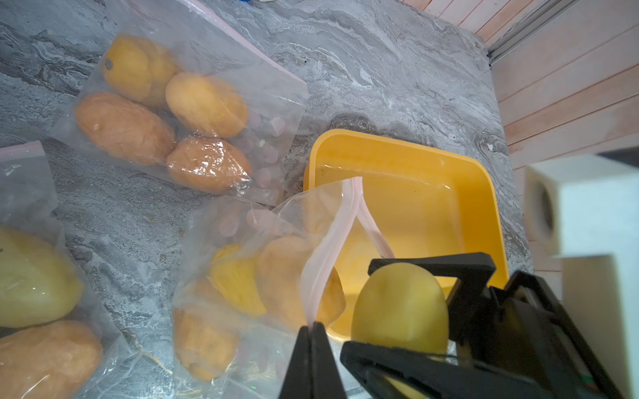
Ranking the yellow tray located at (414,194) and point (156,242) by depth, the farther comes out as the yellow tray located at (414,194).
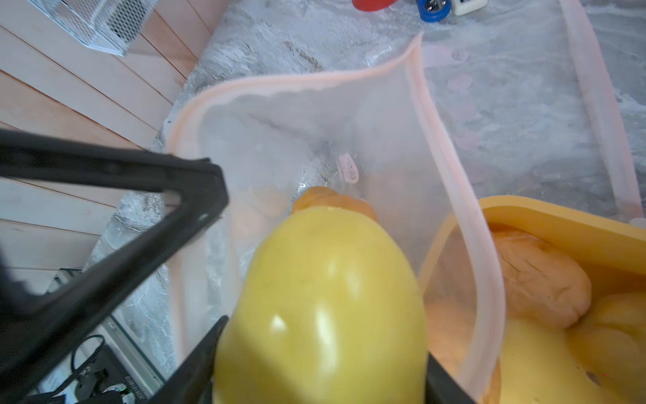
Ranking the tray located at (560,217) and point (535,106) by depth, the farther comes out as point (535,106).
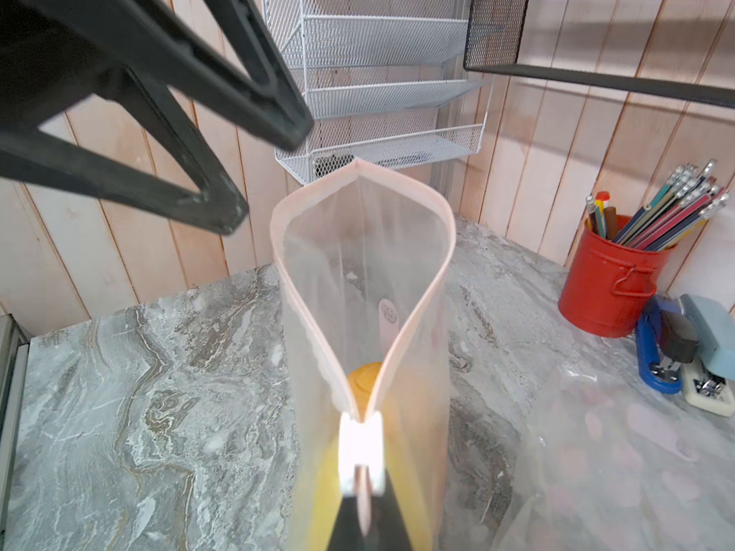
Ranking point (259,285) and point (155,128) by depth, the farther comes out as point (259,285).
